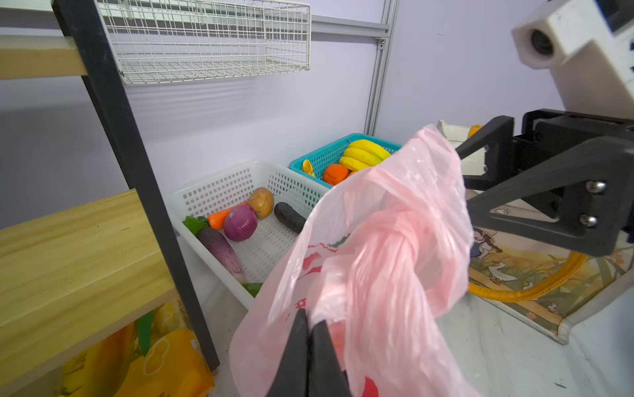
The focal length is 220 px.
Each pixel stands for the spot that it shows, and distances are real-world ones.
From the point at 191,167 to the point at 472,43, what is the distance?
2.400 feet

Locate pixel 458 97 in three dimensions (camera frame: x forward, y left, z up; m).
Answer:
(0.614, -0.406, 0.251)

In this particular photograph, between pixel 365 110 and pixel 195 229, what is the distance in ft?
2.15

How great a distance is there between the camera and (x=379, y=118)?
0.81m

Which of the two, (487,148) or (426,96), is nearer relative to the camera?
(487,148)

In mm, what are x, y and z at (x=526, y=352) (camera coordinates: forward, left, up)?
(335, -324, -221)

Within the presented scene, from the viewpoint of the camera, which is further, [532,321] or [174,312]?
[532,321]

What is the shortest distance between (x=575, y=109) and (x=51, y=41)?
0.33 meters

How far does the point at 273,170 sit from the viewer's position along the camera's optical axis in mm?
559

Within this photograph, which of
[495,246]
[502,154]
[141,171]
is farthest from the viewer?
[495,246]

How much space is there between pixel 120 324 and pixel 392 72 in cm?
83.4

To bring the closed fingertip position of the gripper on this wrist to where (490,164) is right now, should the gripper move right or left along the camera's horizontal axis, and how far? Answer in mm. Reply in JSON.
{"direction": "right", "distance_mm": 170}

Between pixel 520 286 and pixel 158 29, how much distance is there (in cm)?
70.8

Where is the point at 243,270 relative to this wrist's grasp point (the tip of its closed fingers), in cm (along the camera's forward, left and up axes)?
(30.7, 12.1, -7.5)

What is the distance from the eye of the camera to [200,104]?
0.45 metres

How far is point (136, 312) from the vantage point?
18.5 cm

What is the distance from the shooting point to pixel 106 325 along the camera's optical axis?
17.3 centimetres

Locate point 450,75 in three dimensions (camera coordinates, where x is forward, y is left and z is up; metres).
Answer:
(0.611, -0.384, 0.307)

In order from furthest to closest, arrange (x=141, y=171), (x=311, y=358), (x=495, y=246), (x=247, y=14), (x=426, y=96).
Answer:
(x=426, y=96) > (x=247, y=14) > (x=495, y=246) > (x=141, y=171) > (x=311, y=358)

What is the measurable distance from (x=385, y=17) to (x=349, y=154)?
1.302ft

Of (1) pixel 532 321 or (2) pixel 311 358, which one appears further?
(1) pixel 532 321

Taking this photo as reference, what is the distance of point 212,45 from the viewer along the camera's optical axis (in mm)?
410

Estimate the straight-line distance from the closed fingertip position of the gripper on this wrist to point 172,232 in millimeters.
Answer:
137

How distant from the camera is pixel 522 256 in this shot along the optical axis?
1.109 ft

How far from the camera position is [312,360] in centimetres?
6.9

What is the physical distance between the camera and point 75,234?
0.24 metres

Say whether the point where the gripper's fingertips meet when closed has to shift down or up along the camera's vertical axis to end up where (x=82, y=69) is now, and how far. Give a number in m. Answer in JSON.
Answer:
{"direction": "up", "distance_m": 0.110}
